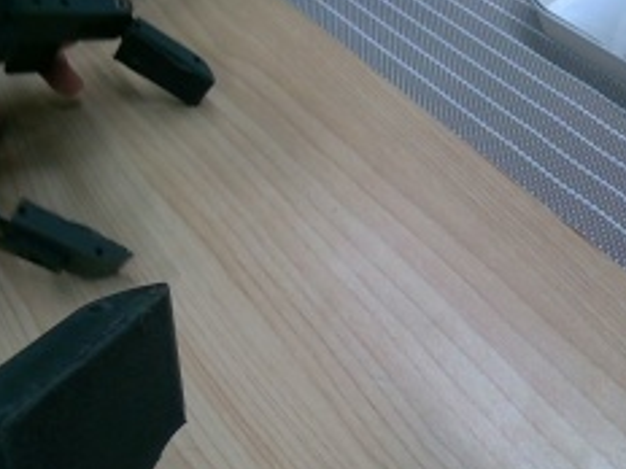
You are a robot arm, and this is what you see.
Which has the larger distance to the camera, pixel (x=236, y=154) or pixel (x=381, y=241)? Pixel (x=236, y=154).
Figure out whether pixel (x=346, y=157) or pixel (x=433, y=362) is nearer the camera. Pixel (x=433, y=362).
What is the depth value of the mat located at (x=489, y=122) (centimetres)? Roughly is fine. 25 centimetres.
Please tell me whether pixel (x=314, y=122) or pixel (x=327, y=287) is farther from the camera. Pixel (x=314, y=122).
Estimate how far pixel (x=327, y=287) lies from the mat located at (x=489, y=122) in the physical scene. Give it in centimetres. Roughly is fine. 10 centimetres.
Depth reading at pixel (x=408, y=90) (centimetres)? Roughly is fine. 27 centimetres.
